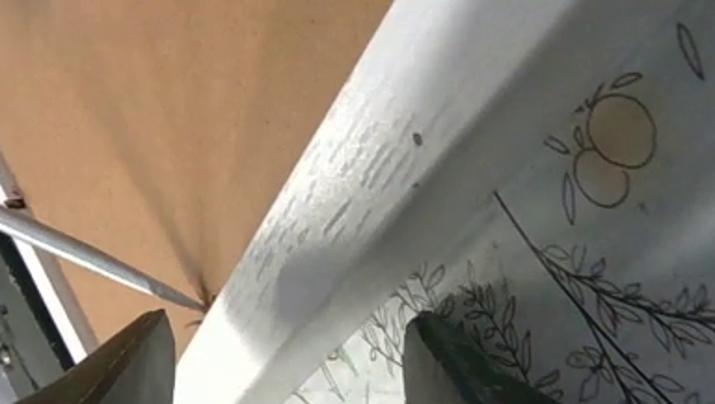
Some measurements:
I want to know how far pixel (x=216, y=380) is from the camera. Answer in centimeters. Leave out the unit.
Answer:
17.2
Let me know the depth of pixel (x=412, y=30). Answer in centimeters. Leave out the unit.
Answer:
9.3
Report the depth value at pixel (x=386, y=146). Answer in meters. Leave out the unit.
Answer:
0.103
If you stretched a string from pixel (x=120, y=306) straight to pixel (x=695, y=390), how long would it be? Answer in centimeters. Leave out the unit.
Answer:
15.7
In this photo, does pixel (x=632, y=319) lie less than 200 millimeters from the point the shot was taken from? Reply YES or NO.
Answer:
YES
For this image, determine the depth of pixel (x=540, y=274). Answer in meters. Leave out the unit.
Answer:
0.126
